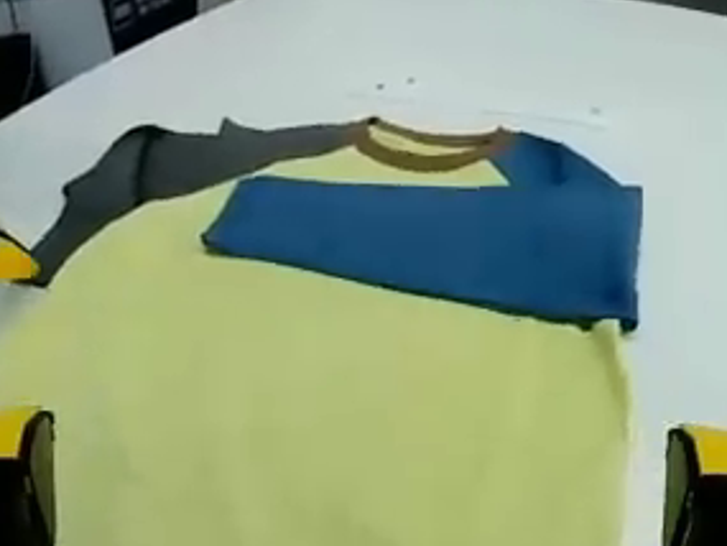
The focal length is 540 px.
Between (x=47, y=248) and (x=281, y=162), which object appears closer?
(x=47, y=248)

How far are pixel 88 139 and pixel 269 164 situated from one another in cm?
24.2

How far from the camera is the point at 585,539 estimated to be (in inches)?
7.70

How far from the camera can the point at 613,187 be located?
36.7cm

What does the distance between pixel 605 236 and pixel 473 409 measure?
155mm

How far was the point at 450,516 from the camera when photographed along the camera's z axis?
0.212m

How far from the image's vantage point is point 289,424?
25.3cm

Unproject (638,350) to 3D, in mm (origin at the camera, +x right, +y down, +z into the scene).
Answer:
(151, 48, 269)

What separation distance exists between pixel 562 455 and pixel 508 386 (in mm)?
47

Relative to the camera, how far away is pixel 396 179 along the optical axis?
404mm

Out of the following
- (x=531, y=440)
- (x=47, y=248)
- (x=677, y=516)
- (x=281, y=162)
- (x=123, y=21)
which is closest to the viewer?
(x=677, y=516)

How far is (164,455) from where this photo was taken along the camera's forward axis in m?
0.240

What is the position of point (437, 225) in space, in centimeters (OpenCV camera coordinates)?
(5.0, -3.1, 35.7)

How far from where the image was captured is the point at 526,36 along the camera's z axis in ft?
2.213

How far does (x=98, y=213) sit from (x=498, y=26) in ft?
2.003

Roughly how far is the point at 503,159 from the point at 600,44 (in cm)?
38.9

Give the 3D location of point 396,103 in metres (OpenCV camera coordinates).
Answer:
(0.034, -0.170, 0.522)

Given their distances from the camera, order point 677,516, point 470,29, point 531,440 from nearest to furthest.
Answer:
1. point 677,516
2. point 531,440
3. point 470,29

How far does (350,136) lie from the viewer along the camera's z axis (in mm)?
458

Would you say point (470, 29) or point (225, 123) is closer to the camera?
point (225, 123)

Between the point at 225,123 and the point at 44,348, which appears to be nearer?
the point at 44,348

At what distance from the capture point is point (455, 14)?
2.541 ft

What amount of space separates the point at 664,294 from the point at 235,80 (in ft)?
1.716
